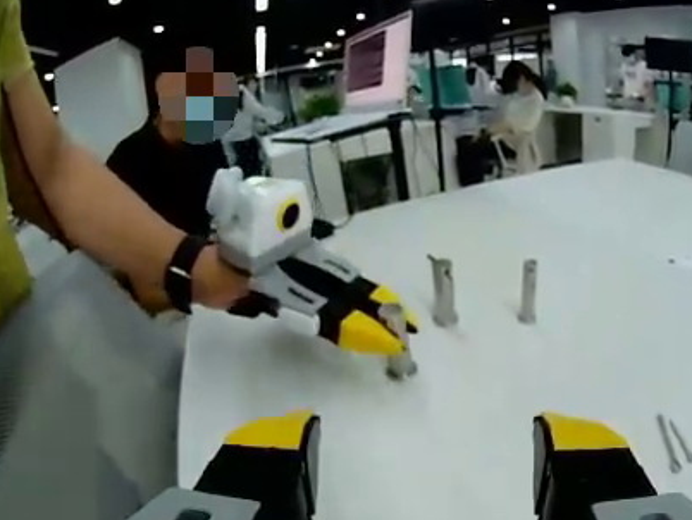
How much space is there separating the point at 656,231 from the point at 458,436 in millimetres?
483

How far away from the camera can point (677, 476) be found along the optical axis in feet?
0.407

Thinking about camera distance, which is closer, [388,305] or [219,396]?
[388,305]

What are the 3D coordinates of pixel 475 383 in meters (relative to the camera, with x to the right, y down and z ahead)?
(0.100, 0.098, 0.263)

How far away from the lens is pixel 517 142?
6.952 ft

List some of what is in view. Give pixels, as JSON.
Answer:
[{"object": "person", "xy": [181, 183]}]

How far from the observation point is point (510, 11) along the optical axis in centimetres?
449.3

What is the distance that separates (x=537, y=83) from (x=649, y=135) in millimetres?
2152

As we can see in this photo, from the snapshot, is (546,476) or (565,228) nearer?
(546,476)

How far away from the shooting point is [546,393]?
0.759 ft

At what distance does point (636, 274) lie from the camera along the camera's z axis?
1.095ft

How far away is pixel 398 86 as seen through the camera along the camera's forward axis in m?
0.770

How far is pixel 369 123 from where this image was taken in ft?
2.439

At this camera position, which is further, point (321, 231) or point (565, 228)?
point (321, 231)

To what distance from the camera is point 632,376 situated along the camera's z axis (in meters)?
0.213

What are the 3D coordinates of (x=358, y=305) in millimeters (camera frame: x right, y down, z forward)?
(10, 37, 297)

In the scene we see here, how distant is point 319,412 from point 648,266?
0.419 m

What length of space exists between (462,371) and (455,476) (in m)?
0.102
